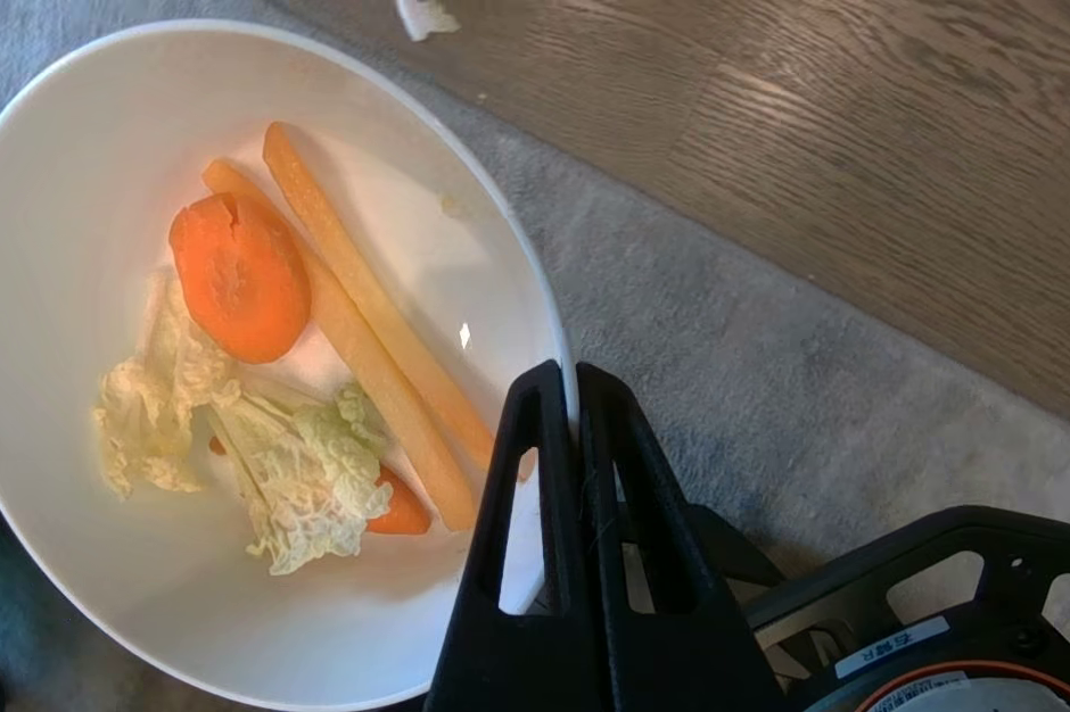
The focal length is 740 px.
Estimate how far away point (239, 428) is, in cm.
15.8
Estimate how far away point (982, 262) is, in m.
0.68
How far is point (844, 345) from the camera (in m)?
0.72
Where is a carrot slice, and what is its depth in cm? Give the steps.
Position in the image: (237, 259)
Edges: (212, 196), (271, 359)
Span in the image = sqrt((271 - 212)**2 + (359 - 196)**2) = 173 px
Actual span ~ 3.4 cm
Depth = focal length * actual span / span in the image = 740 * 3.4 / 173 = 14.5 cm
